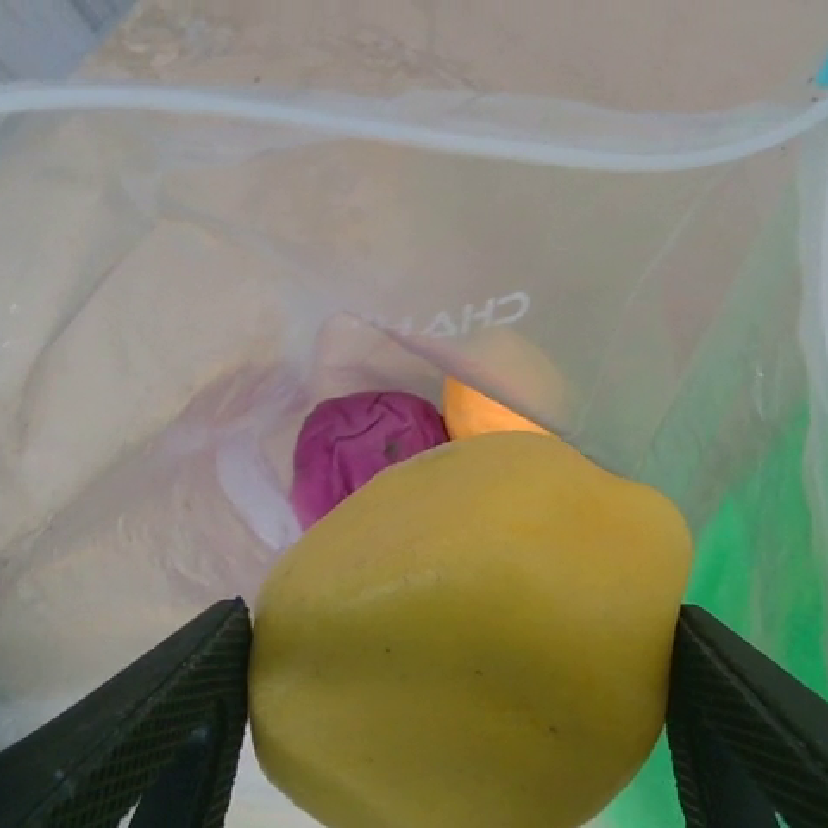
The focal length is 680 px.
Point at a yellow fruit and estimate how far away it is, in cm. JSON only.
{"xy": [463, 633], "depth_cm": 8.3}
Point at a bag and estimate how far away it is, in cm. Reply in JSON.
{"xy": [152, 271], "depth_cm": 42.4}
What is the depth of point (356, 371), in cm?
38.6
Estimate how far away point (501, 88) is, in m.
0.428
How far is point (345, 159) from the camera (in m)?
0.427
